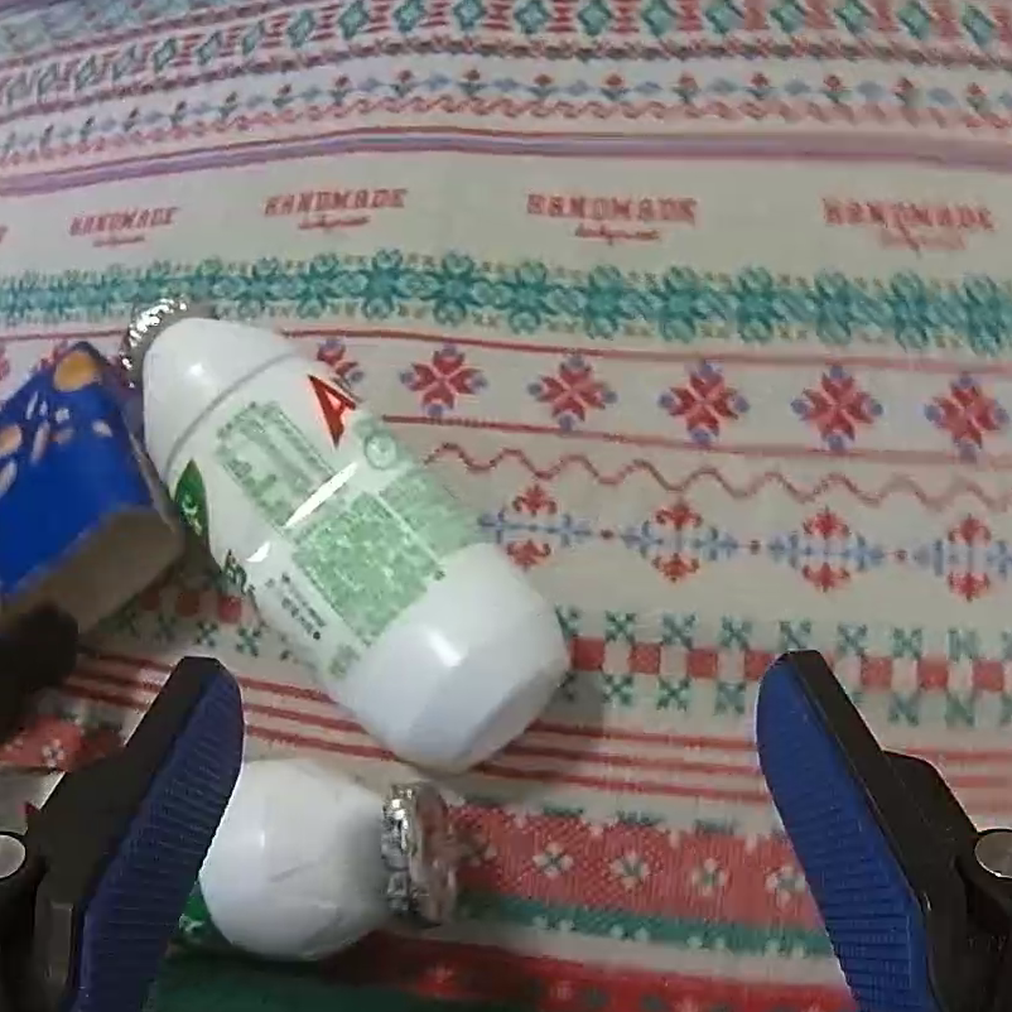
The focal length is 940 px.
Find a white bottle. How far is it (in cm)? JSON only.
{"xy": [372, 574], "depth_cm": 15.7}
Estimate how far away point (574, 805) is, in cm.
17.4
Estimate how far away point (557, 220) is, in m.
0.23
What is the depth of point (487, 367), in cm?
21.6
